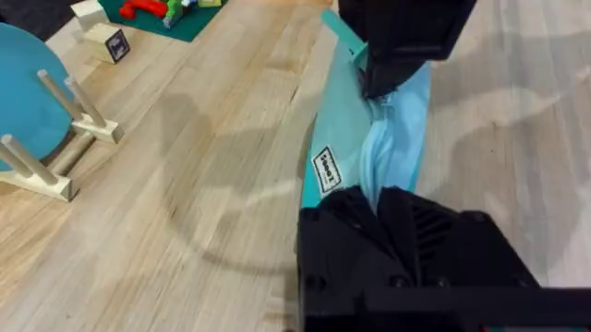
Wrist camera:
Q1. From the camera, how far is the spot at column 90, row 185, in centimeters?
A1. Roughly 29.7 centimeters.

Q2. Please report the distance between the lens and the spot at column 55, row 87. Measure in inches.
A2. Approximately 11.2 inches.

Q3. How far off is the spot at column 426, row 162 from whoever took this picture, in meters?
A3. About 0.318 meters from the camera.

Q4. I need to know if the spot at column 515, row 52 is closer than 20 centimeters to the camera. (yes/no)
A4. no

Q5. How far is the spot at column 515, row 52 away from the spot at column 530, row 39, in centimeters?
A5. roughly 3.9 centimeters

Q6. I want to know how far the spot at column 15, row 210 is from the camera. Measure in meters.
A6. 0.282 meters from the camera.

